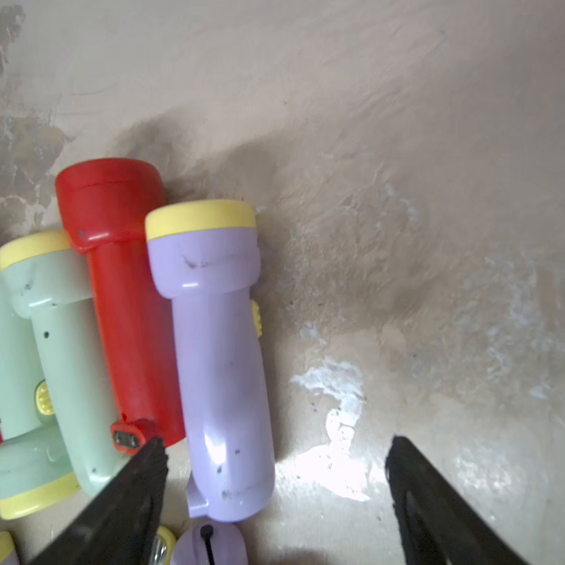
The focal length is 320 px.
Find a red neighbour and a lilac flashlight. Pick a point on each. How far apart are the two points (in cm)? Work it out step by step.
Red neighbour: pixel (125, 304), depth ≈ 13.9 cm
Lilac flashlight: pixel (219, 367), depth ≈ 12.5 cm
Gap in the image plane ≈ 4.9 cm
Depth gap = 13.9 - 12.5 = 1.4 cm
Distance = √(gap in the image plane² + depth gap²) = √(4.9² + 1.4²) = 5.1 cm
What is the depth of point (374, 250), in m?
0.14
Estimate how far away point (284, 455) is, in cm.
15.4
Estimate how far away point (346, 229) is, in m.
0.14
